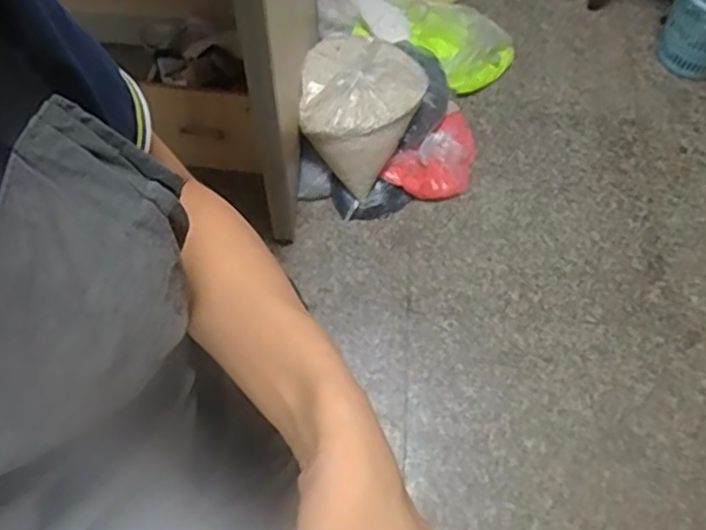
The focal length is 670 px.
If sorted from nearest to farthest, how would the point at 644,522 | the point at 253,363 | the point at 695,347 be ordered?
the point at 253,363, the point at 644,522, the point at 695,347

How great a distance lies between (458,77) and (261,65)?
2.373ft

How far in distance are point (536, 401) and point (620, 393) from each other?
0.169 meters

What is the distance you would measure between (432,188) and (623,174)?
454 mm

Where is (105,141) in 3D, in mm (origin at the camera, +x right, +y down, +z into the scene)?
(-102, -51, 275)

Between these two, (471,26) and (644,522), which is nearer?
(644,522)

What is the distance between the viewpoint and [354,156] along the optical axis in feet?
4.432

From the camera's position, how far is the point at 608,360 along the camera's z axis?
1.354m

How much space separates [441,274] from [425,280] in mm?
37

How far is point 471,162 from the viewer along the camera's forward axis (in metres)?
1.531

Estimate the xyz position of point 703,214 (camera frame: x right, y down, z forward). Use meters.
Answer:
(0.778, -0.113, 1.481)

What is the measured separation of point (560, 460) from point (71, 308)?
118.1 centimetres

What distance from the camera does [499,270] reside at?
4.702 feet

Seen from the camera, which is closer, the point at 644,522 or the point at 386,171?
the point at 644,522

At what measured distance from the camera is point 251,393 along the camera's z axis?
1.152ft

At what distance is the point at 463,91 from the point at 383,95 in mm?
374

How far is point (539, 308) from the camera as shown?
1395 millimetres

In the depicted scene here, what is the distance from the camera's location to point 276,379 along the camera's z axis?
0.331m

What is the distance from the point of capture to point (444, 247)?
1464mm

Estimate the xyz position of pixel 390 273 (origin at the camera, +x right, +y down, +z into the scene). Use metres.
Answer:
(0.082, 0.018, 1.438)

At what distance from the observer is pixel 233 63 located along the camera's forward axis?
1537 millimetres

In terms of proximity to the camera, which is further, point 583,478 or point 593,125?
point 593,125

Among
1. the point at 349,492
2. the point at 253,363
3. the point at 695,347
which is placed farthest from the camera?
the point at 695,347
